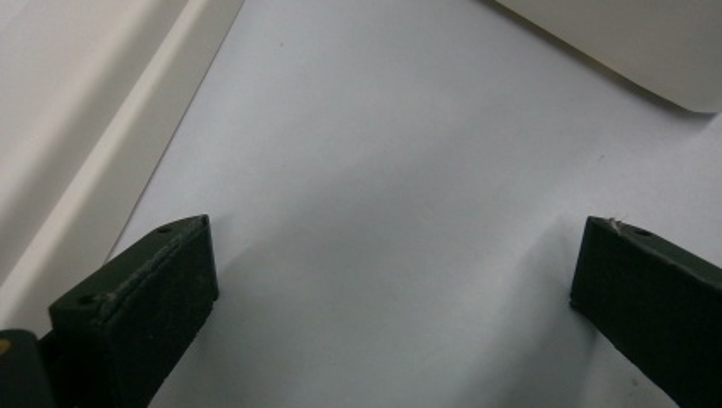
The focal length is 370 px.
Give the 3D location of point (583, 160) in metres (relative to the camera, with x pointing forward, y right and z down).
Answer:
(0.118, 0.071, -0.014)

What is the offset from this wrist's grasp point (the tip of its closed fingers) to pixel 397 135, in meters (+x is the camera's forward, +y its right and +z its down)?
(0.008, 0.002, -0.030)

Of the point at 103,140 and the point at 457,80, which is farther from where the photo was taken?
the point at 457,80

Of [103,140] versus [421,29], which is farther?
[421,29]

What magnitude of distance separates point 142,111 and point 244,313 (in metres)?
0.06

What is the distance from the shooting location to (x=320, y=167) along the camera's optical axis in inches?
4.60

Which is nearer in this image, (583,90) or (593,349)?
(593,349)

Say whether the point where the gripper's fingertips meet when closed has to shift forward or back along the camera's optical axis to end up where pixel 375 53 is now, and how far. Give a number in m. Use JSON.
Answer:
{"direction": "forward", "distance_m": 0.023}

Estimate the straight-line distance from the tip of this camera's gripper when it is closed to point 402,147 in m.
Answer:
0.03

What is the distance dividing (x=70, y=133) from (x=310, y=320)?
7.4 cm

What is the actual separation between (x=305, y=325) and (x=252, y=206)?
1.52 inches

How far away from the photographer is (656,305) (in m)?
0.07

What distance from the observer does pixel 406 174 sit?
0.12 m

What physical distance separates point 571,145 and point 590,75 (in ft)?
0.11

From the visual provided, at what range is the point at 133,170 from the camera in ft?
0.34

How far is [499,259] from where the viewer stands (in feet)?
0.34

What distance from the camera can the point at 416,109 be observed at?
0.13 metres

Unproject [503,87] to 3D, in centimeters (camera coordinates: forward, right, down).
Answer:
(13.0, 5.0, -4.1)

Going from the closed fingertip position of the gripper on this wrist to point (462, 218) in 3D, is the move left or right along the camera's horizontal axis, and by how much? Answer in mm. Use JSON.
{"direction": "right", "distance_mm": 20}

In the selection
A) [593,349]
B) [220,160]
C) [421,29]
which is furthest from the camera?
[421,29]

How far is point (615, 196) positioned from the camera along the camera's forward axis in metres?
0.11

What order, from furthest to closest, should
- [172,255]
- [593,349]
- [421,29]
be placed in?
1. [421,29]
2. [593,349]
3. [172,255]

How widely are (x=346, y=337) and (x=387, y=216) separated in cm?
3.6

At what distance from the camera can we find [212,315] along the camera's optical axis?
0.10 m

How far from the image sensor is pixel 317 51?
5.39 inches

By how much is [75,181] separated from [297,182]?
0.06 m

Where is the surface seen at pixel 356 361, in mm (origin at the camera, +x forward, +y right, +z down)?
(94, -1, 40)
